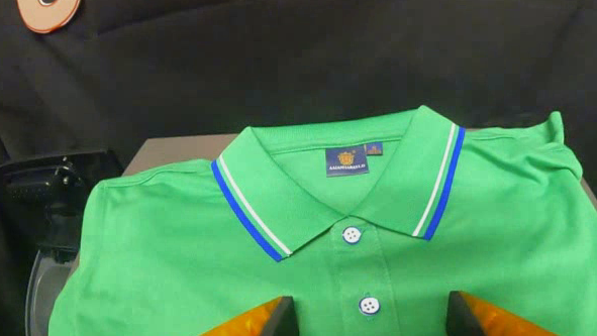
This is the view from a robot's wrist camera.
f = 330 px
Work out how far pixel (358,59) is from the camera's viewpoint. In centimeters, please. 58.9cm
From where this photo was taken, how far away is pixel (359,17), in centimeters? 52.3cm
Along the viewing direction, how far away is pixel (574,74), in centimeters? 49.6cm
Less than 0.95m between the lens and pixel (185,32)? yes
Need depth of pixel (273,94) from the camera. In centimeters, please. 67.9cm
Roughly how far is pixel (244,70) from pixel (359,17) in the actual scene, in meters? 0.259m
